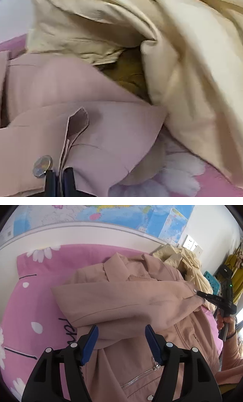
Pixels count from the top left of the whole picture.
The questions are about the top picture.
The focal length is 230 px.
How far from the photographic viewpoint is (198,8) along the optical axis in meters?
0.144

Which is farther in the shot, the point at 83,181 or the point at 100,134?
the point at 100,134

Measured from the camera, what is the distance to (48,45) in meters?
0.223

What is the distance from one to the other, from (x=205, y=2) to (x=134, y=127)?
10.7 cm

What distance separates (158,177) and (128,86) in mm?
95

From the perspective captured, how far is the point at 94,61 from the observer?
232mm

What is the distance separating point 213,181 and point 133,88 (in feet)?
0.387

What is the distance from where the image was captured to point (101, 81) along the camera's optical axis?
0.198 m

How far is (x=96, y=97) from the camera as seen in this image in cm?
19.1

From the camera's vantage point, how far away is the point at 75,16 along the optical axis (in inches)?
7.70

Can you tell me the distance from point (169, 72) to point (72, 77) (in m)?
0.084

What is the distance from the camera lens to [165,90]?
0.587ft

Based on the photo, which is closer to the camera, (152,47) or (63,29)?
(152,47)

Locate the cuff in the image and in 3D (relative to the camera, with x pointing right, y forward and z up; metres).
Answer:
(74, 130), at (-0.031, 0.148, -0.021)

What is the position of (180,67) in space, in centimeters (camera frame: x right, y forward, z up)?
(4.5, 16.8, 2.3)

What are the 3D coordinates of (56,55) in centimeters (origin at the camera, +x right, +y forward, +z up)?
(-6.2, 21.7, 4.3)

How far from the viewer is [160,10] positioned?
149 millimetres

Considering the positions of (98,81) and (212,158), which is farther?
(98,81)
